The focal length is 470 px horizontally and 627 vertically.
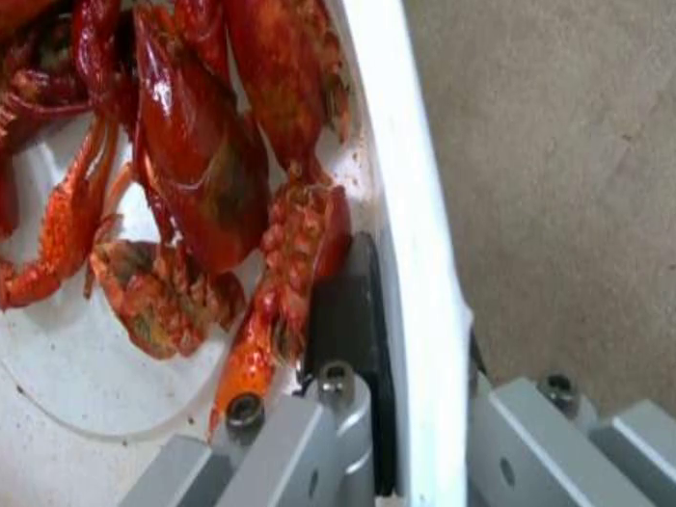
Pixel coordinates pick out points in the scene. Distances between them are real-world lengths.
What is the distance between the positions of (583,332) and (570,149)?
20.5 cm

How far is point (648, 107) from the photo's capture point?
622 mm

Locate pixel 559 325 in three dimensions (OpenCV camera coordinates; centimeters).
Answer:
(33.2, 8.0, 71.0)

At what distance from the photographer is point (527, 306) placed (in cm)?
71.7

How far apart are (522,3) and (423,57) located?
0.466 feet

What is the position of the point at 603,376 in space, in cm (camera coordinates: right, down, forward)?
(39.4, 13.7, 70.8)

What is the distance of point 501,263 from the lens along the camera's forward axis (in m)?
0.714

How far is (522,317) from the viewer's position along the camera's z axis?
72.2 centimetres

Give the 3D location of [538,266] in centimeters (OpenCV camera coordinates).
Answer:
(29.7, 1.4, 70.0)

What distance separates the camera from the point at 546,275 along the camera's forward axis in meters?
0.700

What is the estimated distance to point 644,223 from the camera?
25.68 inches

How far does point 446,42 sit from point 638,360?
444mm

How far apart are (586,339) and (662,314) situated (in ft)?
0.336

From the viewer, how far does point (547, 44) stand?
63.8 centimetres

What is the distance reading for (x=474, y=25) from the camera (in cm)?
65.6

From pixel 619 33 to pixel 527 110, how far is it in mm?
134

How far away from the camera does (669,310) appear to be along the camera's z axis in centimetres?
66.7

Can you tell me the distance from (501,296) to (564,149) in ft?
0.605
